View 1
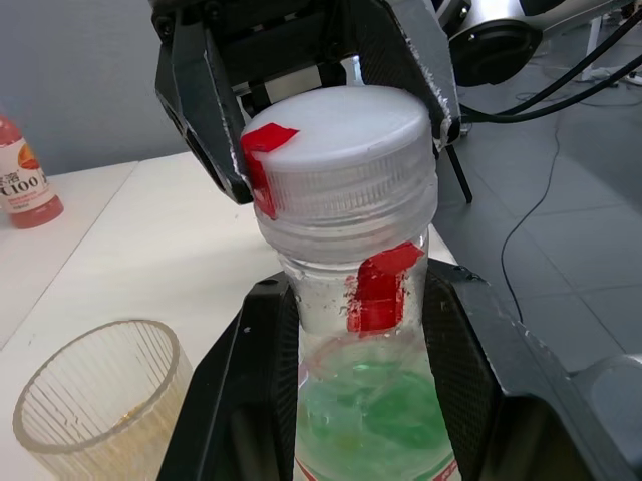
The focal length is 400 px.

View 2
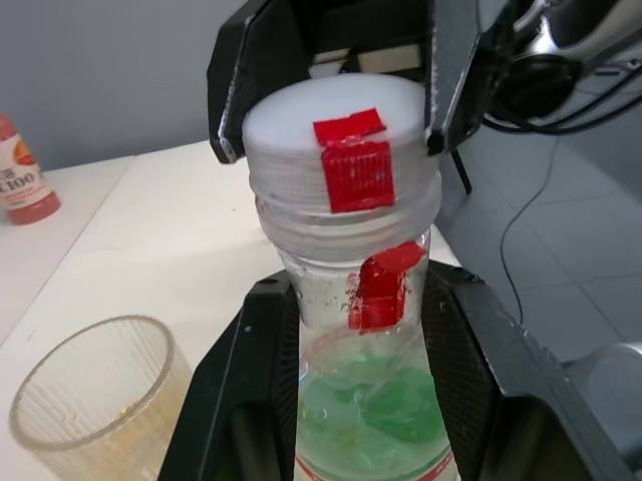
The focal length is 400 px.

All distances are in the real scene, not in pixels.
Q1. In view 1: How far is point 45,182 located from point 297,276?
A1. 57.9 cm.

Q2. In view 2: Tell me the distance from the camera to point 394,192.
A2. 6.4 cm.

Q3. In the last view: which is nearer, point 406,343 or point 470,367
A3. Point 470,367.

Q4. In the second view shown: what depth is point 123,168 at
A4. 63.0 cm.

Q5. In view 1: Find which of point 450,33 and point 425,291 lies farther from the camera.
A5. Point 450,33.

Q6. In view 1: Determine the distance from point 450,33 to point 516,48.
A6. 4.6 cm.

